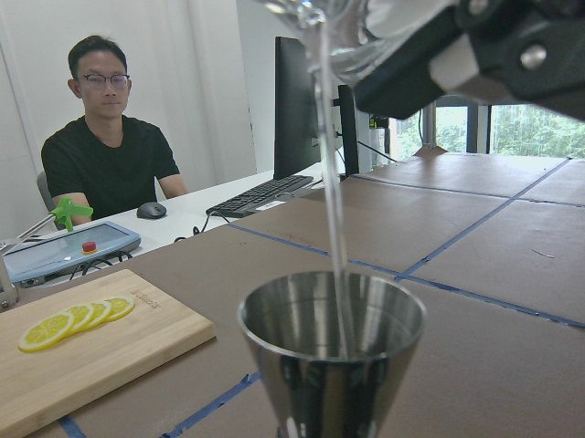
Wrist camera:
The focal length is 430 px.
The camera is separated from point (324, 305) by 0.14 m.
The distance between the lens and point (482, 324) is 0.44 m.
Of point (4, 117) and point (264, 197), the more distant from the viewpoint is point (4, 117).
